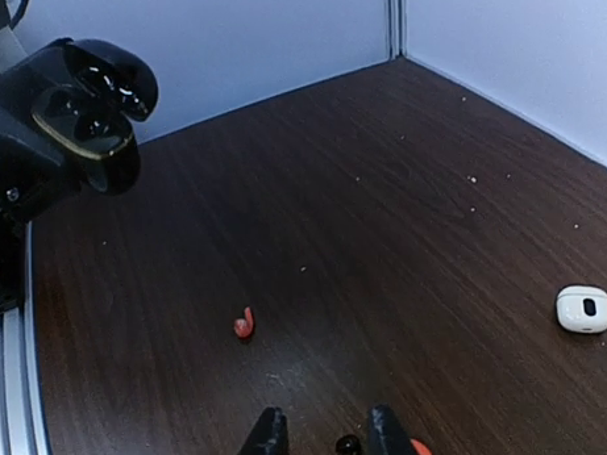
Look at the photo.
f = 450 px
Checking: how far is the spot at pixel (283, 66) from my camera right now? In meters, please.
~0.773 meters

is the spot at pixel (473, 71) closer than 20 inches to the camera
no

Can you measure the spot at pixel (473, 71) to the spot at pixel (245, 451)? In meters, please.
~0.756 meters

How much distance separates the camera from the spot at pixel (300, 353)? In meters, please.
~0.372 meters

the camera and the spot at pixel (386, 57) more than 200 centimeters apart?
no

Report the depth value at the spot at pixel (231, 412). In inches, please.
~13.3 inches

